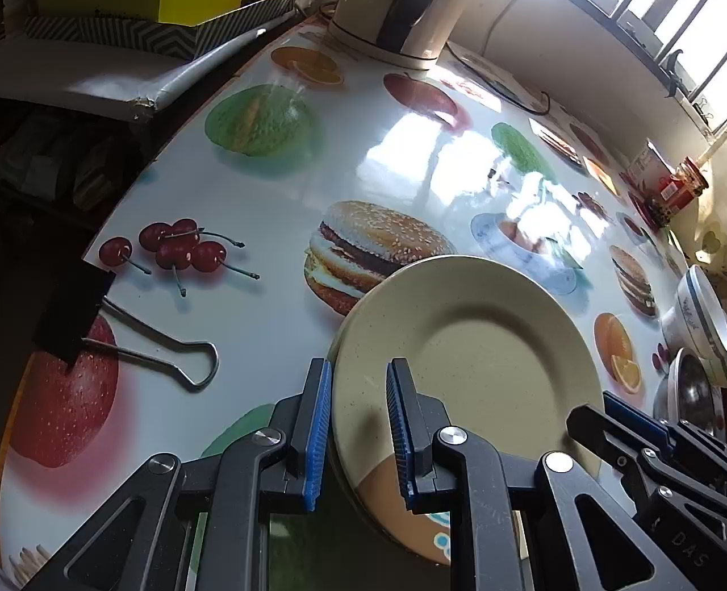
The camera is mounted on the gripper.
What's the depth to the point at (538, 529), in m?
0.057 metres
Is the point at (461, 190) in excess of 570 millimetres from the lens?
no
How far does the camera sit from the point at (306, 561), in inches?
4.5 inches
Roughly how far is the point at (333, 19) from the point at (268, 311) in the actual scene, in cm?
36.8 centimetres
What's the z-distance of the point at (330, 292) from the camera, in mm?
176 millimetres
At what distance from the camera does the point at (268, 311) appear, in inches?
6.3 inches
